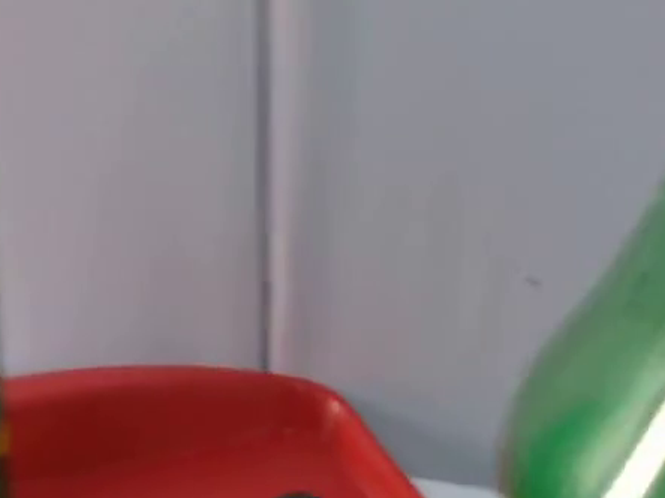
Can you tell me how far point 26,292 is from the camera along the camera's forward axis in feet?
1.31

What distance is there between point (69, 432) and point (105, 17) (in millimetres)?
156

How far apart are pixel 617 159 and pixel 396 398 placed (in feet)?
0.43

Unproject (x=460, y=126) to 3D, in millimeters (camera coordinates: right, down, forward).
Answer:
(46, -44, 329)

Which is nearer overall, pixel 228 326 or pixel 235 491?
pixel 235 491

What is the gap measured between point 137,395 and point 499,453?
14.8 centimetres

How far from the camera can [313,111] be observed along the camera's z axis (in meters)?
0.34

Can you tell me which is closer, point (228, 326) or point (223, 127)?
point (223, 127)

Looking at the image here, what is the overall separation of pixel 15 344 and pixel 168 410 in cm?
9.5

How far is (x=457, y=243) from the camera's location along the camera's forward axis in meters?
0.34

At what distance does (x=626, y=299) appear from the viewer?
1.093 feet

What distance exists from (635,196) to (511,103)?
5.5 centimetres

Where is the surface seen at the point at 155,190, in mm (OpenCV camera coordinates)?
(-71, -23, 371)

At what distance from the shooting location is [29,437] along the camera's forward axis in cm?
34.0

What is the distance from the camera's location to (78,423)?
0.34 meters

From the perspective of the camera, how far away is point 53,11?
355mm

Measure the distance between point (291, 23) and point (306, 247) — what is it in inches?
3.35

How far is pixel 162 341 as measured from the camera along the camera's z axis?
1.293ft

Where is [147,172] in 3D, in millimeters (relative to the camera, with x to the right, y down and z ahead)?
(-73, -30, 368)

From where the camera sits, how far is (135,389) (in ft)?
1.16
